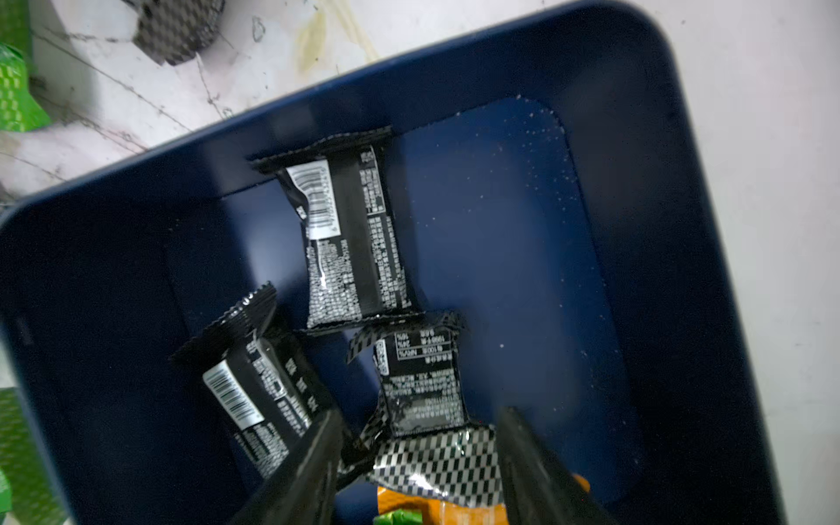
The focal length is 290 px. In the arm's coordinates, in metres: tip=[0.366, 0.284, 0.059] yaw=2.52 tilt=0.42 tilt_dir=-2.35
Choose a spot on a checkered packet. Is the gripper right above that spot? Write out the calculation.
Checkered packet: at (437, 458)
Going straight down, the gripper lands at: (413, 391)
Error right in the image ≈ 0.009 m
Error up in the image ≈ -0.027 m
Image right, in the arm's axes = (cos(yaw), sin(yaw)) = (cos(2.52), sin(2.52)) = (-0.813, 0.582)
Image up, in the arm's axes = (-sin(yaw), cos(yaw)) = (-0.582, -0.813)
Move = error right * image right + error up * image up = 0.009 * (-0.813, 0.582) + (-0.027) * (-0.582, -0.813) = (0.008, 0.027) m
Goal = tip + move = (0.366, 0.284) + (0.008, 0.027) = (0.374, 0.311) m
Distance to move = sqrt(0.008^2 + 0.027^2) = 0.028 m
Lined up (within 0.02 m)? 0.028 >= 0.02, so no
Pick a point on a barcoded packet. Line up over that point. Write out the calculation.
Barcoded packet: at (349, 236)
Going straight down, the gripper lands at: (413, 391)
Error right in the image ≈ -0.025 m
Error up in the image ≈ 0.057 m
Image right, in the arm's axes = (cos(yaw), sin(yaw)) = (cos(2.52), sin(2.52)) = (-0.813, 0.582)
Image up, in the arm's axes = (-sin(yaw), cos(yaw)) = (-0.582, -0.813)
Move = error right * image right + error up * image up = -0.025 * (-0.813, 0.582) + 0.057 * (-0.582, -0.813) = (-0.013, -0.061) m
Goal = tip + move = (0.366, 0.284) + (-0.013, -0.061) = (0.353, 0.223) m
Distance to move = sqrt((-0.013)^2 + (-0.061)^2) = 0.062 m
Lined up before the move (within 0.02 m)? 0.062 >= 0.02, so no
